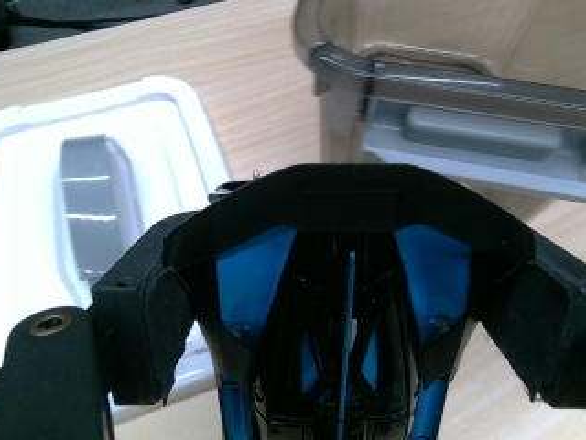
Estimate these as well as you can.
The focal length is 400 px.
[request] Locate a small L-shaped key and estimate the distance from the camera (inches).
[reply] not in frame
[request] Looking at this photo, is the spot at x=574, y=35 or the spot at x=268, y=43 farther from where the picture was taken?
[reply] spot at x=268, y=43
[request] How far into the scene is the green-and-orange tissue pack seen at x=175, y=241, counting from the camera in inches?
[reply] not in this picture
[request] depth of the grey latch handle seen at x=475, y=138
[inches]
[reply] 5.8
[request] The spot at x=579, y=272 vs the spot at x=297, y=39: is the first one farther from the camera?
[reply] no
